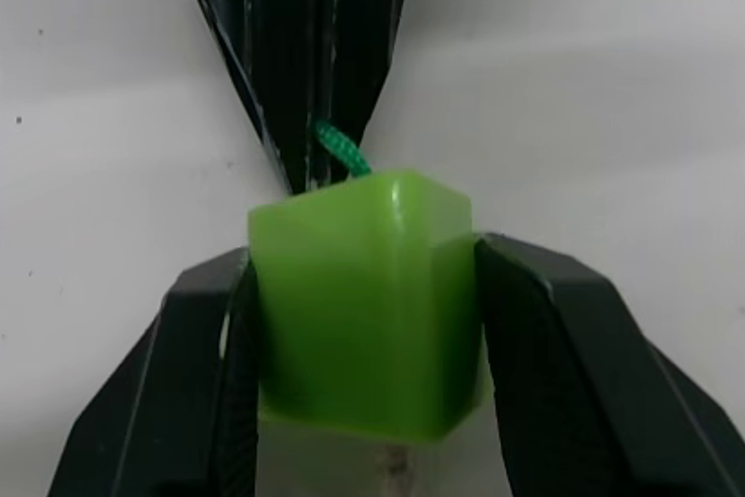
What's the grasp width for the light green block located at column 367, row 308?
0.027 metres, roughly.
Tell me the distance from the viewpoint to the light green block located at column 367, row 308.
Depth: 0.081 metres.
